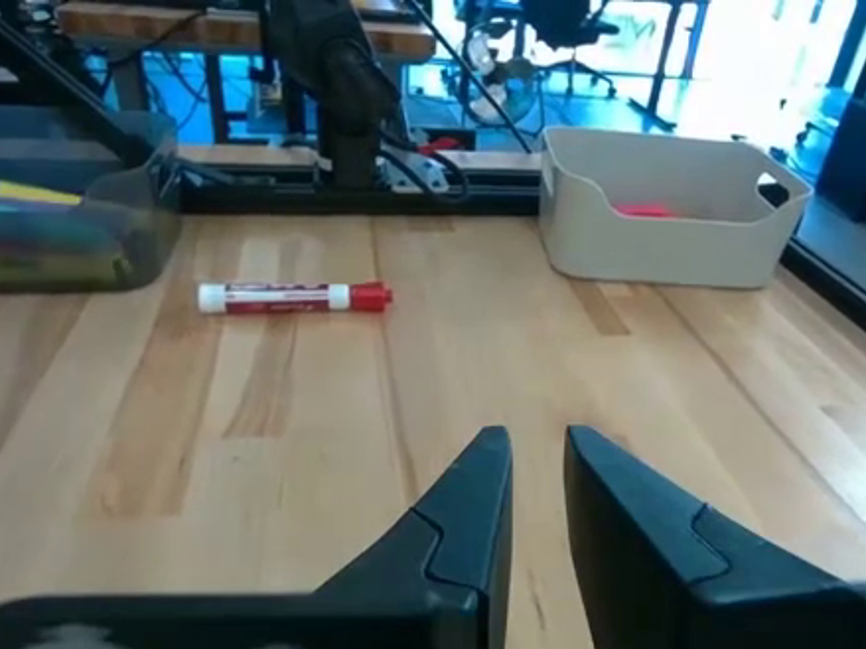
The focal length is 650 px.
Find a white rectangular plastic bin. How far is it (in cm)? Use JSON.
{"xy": [709, 247], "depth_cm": 49.0}
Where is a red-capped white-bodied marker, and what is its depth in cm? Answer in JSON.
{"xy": [221, 296], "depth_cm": 40.3}
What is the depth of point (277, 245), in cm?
50.0
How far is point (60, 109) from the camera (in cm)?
46.8
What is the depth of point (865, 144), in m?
3.041
